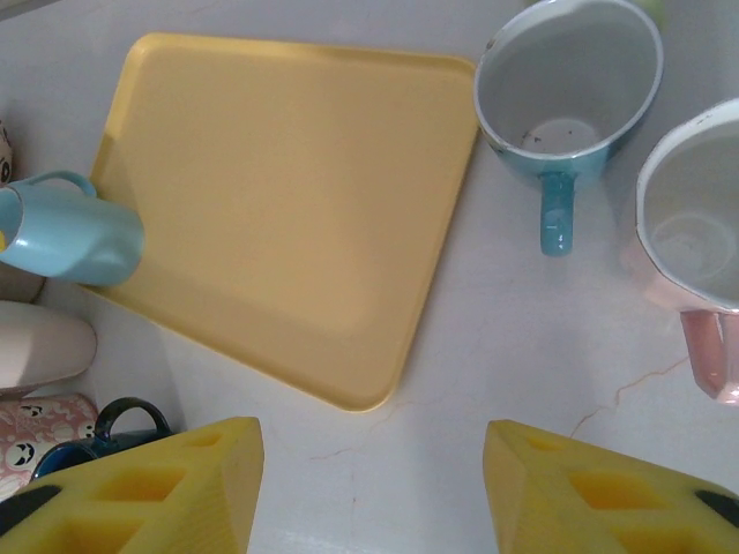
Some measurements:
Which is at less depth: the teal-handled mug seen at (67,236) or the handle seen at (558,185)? the handle
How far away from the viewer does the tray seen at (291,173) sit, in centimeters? approximately 38.0 cm
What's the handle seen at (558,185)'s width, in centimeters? approximately 1.5 cm
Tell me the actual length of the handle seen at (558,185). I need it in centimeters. approximately 4.1 cm
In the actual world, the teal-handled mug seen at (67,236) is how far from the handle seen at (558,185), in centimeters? approximately 37.0 cm
